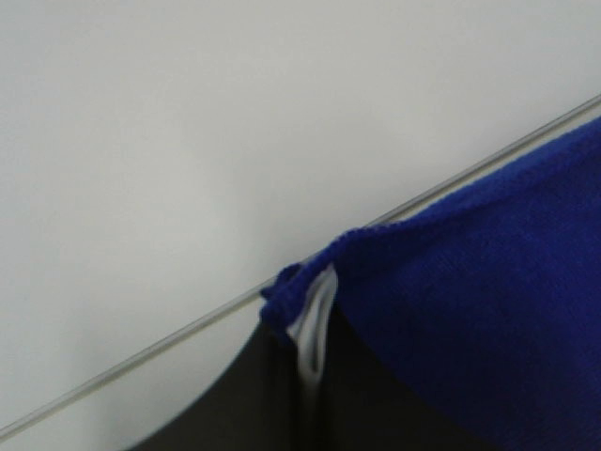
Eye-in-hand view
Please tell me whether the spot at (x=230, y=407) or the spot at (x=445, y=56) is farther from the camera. the spot at (x=445, y=56)
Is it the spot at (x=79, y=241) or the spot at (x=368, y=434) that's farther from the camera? the spot at (x=79, y=241)
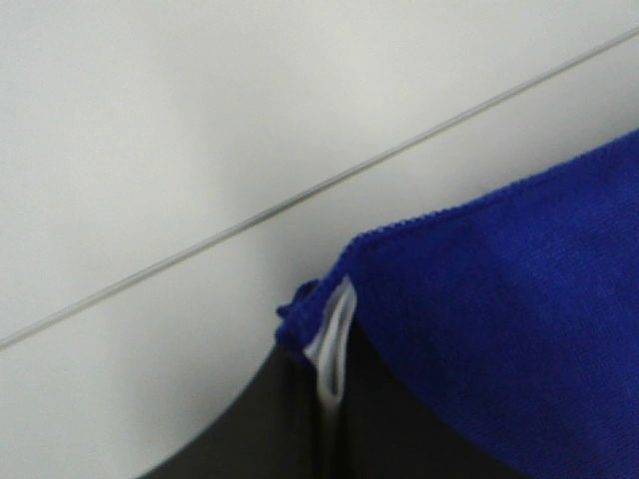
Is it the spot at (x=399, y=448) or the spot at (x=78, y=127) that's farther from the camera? the spot at (x=78, y=127)
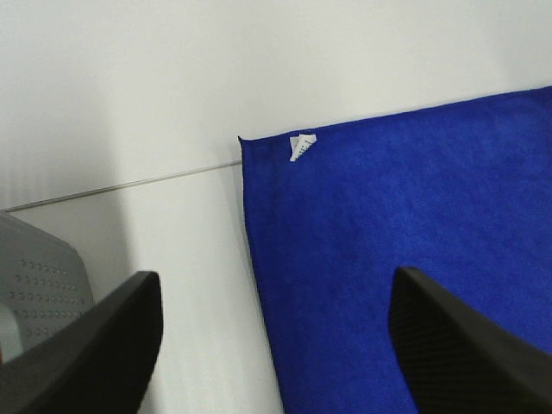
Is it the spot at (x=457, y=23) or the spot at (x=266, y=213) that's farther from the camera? the spot at (x=457, y=23)
